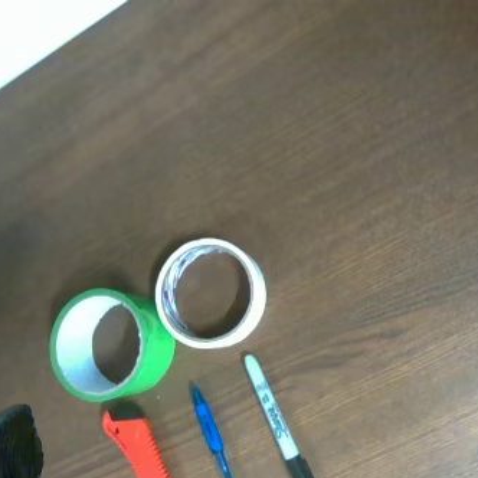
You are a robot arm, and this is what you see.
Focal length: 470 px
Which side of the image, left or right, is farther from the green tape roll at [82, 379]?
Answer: Right.
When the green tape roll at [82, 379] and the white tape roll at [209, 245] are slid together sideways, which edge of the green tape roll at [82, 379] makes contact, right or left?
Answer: Right.
